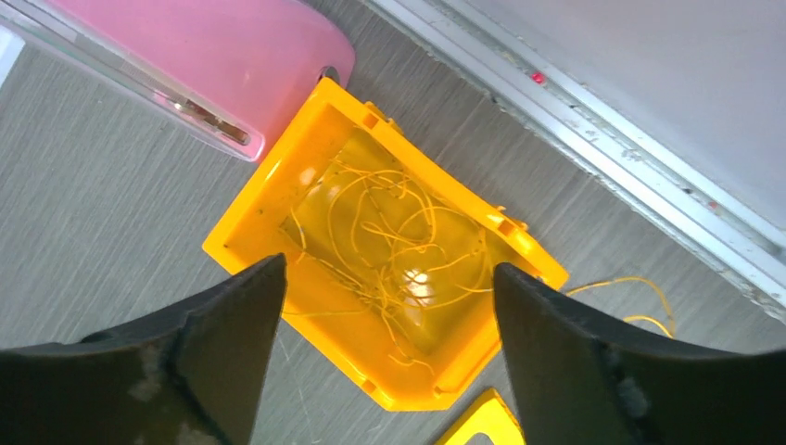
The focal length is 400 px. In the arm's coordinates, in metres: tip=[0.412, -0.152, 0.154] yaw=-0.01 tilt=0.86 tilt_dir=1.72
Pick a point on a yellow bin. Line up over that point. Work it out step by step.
Yellow bin: pixel (391, 240)
Where the gripper would land: (425, 241)
Offset right in the image ≈ -0.025 m
Offset up in the image ≈ 0.001 m
Image right, in the arm's axes = (cos(yaw), sin(yaw)) = (cos(-0.01), sin(-0.01)) = (1.000, -0.010)
Image up, in the arm's axes = (-sin(yaw), cos(yaw)) = (0.010, 1.000)
Move = offset right * image right + offset up * image up = -0.025 * (1.000, -0.010) + 0.001 * (0.010, 1.000) = (-0.025, 0.001) m
Target = tip + move = (0.412, -0.152) + (-0.025, 0.001) = (0.387, -0.151) m
Distance to move = sqrt((-0.025)^2 + 0.001^2) = 0.025 m
Lined up before moving (within 0.02 m)? 0.025 >= 0.02, so no
